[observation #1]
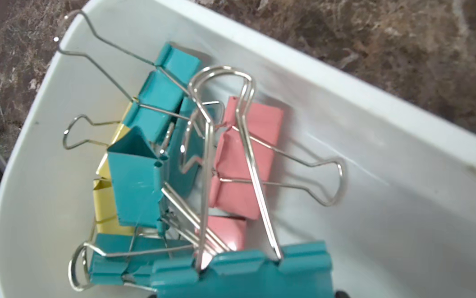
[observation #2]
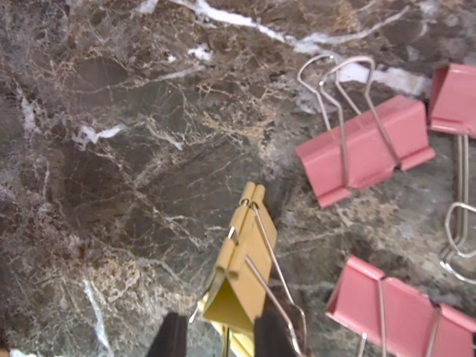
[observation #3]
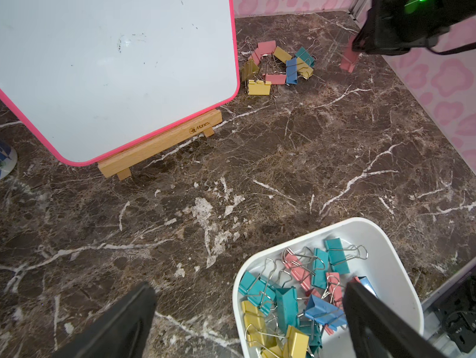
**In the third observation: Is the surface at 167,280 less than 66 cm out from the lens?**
Yes

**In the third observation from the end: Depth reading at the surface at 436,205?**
11.7 cm, roughly.

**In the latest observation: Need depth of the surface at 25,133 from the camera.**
33.7 cm, roughly.

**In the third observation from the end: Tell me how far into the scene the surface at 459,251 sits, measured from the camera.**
Estimated at 11.2 cm.

